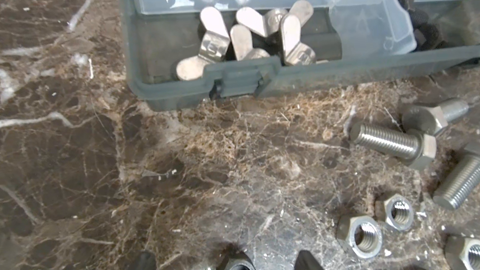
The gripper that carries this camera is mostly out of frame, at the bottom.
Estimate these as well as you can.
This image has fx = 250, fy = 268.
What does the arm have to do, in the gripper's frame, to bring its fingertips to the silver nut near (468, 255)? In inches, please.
7.0 to the right, 2.8 down and 2.2 forward

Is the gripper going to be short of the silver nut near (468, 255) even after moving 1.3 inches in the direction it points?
Yes

